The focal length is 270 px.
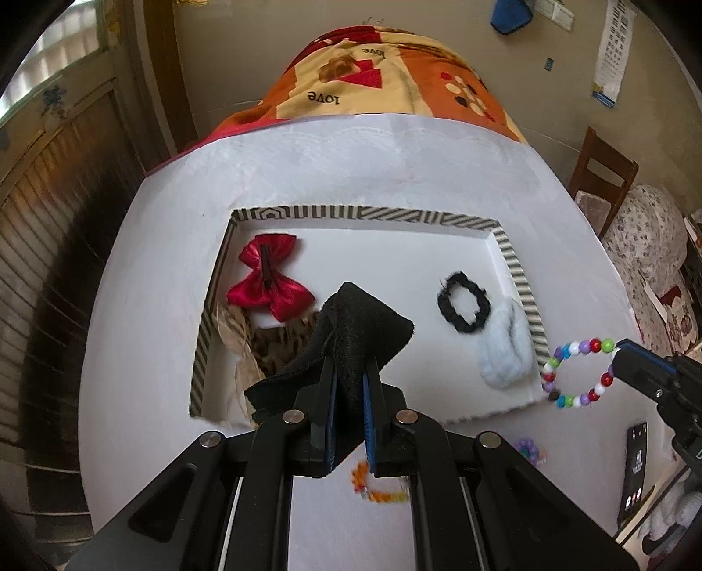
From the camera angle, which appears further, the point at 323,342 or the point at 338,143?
the point at 338,143

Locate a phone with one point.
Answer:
(635, 470)

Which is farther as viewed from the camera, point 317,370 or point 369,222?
point 369,222

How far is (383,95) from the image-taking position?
0.367 meters

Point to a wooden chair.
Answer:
[603,175]

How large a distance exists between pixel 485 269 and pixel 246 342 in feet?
0.922

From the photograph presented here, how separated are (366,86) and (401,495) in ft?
1.853

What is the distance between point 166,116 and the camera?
1.455 feet

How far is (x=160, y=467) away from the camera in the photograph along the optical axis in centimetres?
16.7

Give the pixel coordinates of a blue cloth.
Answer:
[511,16]

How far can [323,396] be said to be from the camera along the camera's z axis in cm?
9.0

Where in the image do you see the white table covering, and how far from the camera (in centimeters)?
(351,167), 34.2 centimeters

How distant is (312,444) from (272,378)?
49 millimetres

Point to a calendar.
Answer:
(614, 48)

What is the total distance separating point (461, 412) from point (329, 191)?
0.300 meters

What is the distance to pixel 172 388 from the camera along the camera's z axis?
20.8 centimetres

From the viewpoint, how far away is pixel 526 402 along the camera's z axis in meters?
0.222

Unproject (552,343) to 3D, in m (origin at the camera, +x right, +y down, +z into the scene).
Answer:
(0.250, 0.060, 0.262)

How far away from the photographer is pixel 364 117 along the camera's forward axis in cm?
35.6

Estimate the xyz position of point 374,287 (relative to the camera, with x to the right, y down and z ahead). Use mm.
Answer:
(24, -7, 279)

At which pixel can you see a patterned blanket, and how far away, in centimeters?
[395,83], 37.3 centimeters

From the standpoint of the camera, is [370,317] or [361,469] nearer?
[370,317]

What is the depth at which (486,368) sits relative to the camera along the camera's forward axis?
0.734 feet
